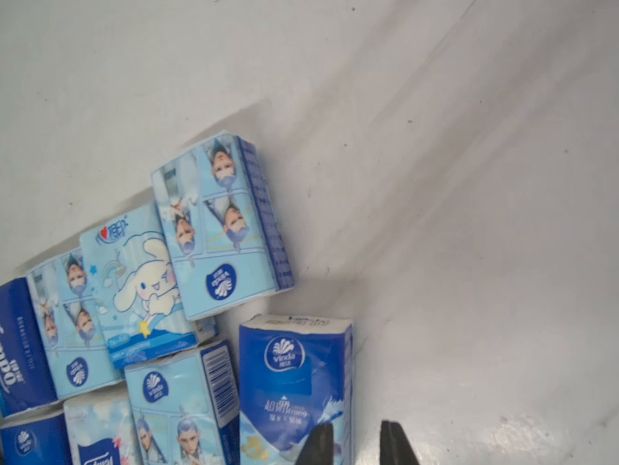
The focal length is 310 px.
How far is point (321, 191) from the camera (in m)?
0.16
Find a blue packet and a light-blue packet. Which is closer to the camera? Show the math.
Blue packet: pixel (10, 339), depth ≈ 18.5 cm
Light-blue packet: pixel (146, 327), depth ≈ 15.9 cm
Comparison: 15.9 < 18.5
Closer: light-blue packet
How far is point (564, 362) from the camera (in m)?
0.13
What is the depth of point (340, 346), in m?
0.13
